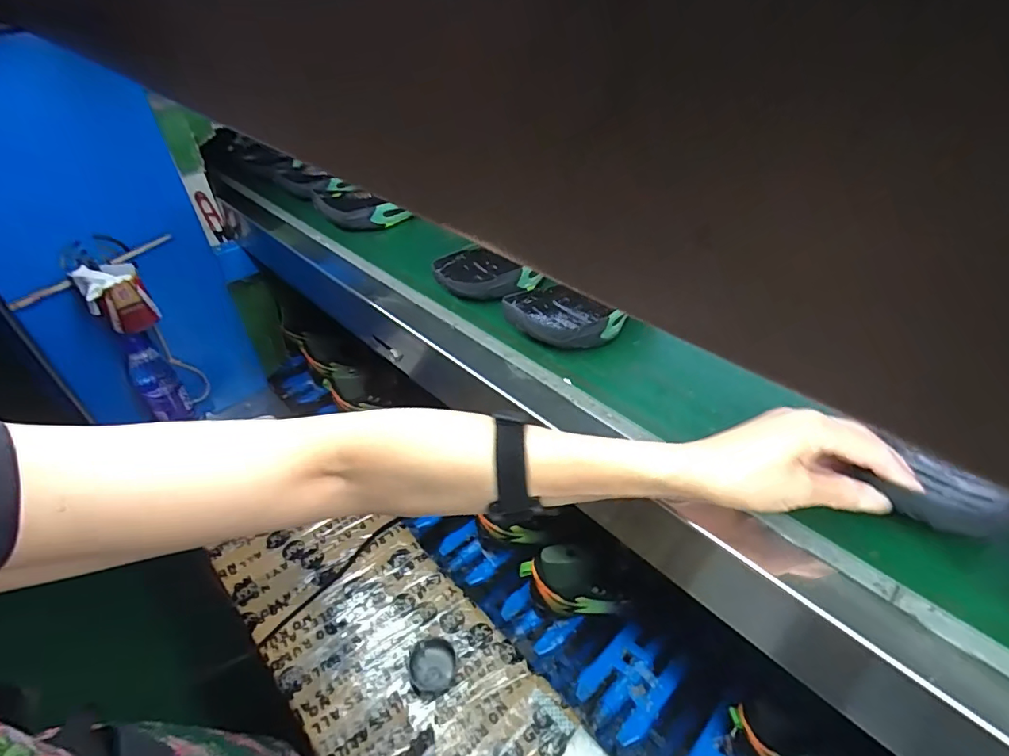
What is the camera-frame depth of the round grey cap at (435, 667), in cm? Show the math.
Edge pixels: (432, 637), (432, 697)
Physical span parallel to the image plane ≈ 7.4 cm
Span in the image = 697 - 637 = 60 px
Focal length ≈ 510 px
Depth = focal length · physical span / span in the image = 510 · 7.4 / 60 = 62.9 cm
